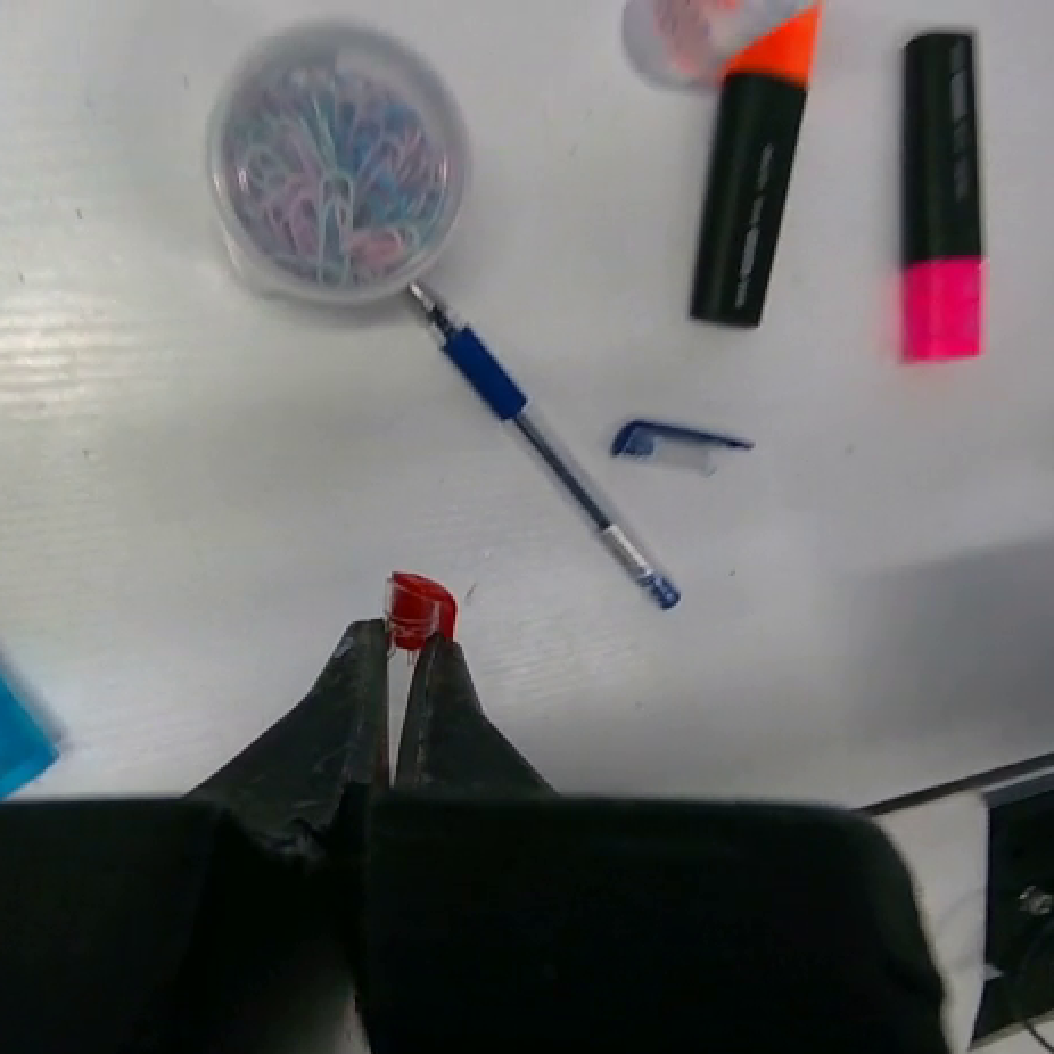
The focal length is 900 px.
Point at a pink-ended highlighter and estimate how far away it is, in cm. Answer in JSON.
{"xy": [941, 119], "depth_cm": 28.6}
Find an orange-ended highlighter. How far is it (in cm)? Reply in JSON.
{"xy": [766, 85], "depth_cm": 26.2}
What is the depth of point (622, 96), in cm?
26.6
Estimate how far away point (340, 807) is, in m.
0.077
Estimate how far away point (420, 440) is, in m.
0.263
